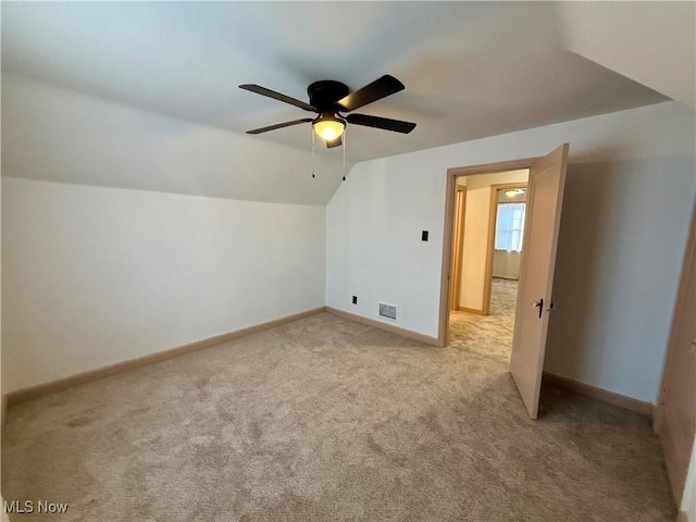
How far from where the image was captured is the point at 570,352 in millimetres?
2588

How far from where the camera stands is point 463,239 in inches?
185

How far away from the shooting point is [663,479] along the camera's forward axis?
167 cm

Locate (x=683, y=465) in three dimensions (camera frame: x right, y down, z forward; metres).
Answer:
(1.79, 1.10, 1.53)

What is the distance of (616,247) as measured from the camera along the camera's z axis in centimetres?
231

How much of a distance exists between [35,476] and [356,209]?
369 centimetres

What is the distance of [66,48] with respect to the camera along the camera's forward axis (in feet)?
4.79

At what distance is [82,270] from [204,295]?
3.63 feet

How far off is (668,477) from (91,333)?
4.33 meters

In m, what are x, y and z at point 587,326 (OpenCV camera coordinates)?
(2.08, 0.57, 2.48)

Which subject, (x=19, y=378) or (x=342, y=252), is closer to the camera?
(x=19, y=378)

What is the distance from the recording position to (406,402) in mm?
2350

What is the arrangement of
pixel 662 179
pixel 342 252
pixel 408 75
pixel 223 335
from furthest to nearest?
pixel 342 252 → pixel 223 335 → pixel 662 179 → pixel 408 75

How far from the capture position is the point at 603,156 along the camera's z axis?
232 centimetres

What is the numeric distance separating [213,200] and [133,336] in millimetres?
1622

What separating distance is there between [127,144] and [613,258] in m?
4.08

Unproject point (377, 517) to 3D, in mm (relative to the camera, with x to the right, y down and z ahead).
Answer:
(150, 1282, 1433)

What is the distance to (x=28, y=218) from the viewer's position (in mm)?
2229

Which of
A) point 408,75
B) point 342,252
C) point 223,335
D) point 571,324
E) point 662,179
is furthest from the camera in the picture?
point 342,252

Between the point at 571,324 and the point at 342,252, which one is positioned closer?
the point at 571,324

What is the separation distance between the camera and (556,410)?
2281 millimetres

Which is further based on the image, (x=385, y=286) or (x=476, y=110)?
(x=385, y=286)

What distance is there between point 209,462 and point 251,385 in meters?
0.84
